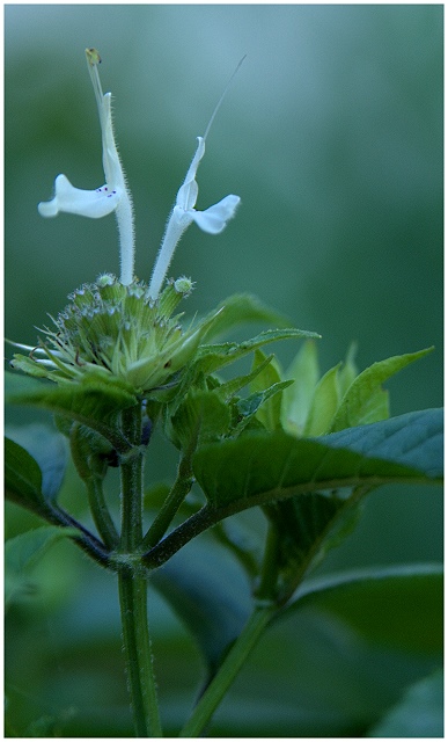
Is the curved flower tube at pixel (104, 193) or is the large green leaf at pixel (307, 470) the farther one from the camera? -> the curved flower tube
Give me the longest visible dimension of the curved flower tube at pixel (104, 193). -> 1.2 inches
